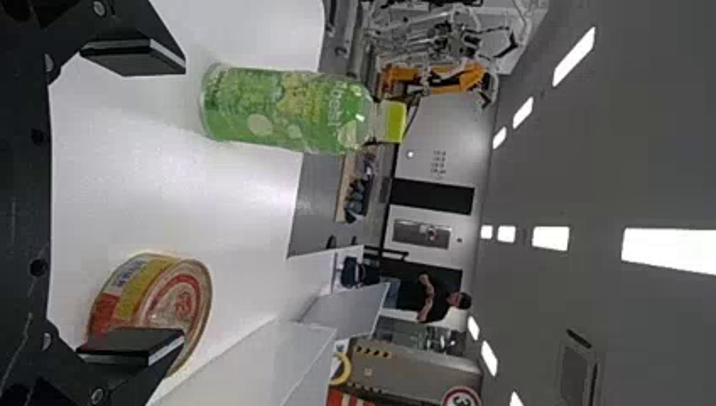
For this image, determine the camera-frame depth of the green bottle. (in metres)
roughly 0.27 m
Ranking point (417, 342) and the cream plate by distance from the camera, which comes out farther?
can't see any cream plate
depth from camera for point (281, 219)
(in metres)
roughly 0.50 m
